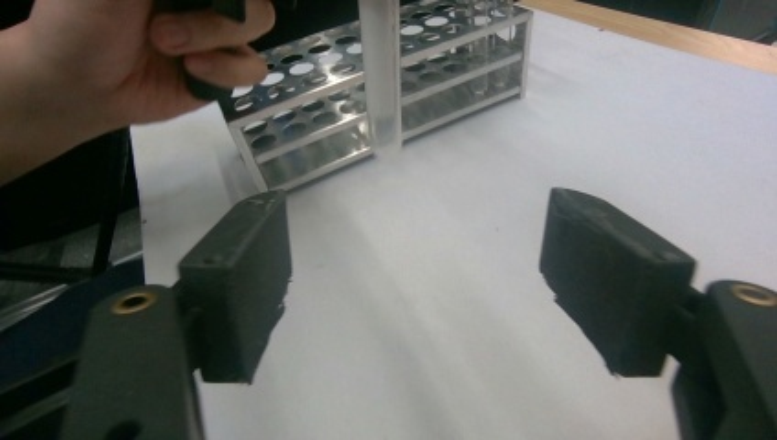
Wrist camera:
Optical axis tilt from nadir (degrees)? 46 deg
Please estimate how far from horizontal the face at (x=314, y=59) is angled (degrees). 2 deg
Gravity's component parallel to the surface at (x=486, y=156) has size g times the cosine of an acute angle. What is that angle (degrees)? 90 deg
